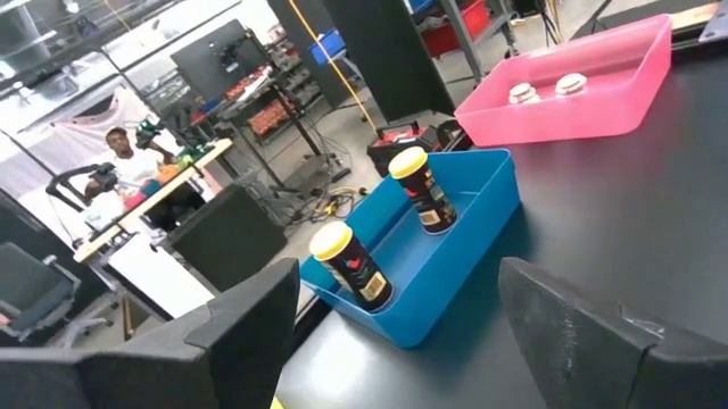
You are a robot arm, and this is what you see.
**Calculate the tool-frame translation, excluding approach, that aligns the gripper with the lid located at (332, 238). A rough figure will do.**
Left 5 cm; down 11 cm.

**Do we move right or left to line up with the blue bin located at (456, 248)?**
Right.

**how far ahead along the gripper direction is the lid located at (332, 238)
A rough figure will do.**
27 cm.

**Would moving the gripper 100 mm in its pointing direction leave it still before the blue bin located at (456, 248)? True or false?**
True.

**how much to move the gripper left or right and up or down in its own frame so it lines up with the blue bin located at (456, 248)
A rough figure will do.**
Right 8 cm; down 11 cm.

